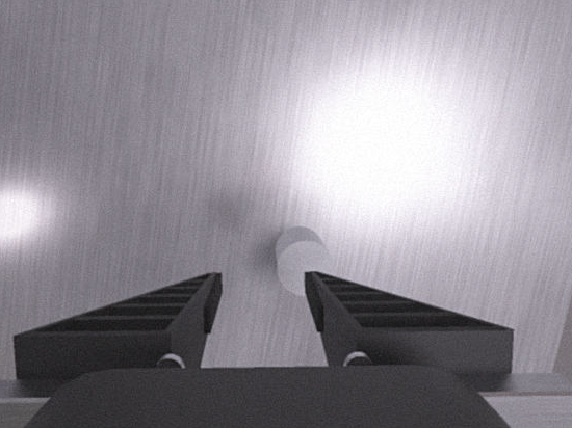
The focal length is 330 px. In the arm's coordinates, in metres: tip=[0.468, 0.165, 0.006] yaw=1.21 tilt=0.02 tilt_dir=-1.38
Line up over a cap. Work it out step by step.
Cap: pixel (301, 258)
Going straight down, the gripper lands at: (264, 244)
Error right in the picture ≈ 0.017 m
Error up in the picture ≈ 0.002 m
Picture right, in the arm's axes = (cos(yaw), sin(yaw)) = (cos(1.21), sin(1.21)) = (0.353, 0.936)
Picture up, in the arm's axes = (-sin(yaw), cos(yaw)) = (-0.936, 0.353)
Move = error right * picture right + error up * picture up = 0.017 * (0.353, 0.936) + 0.002 * (-0.936, 0.353) = (0.004, 0.017) m
Goal = tip + move = (0.468, 0.165) + (0.004, 0.017) = (0.472, 0.182) m
Length of the move = sqrt(0.004^2 + 0.017^2) = 0.017 m
Lined up before the move (within 0.02 m)? 0.017 < 0.02, so yes
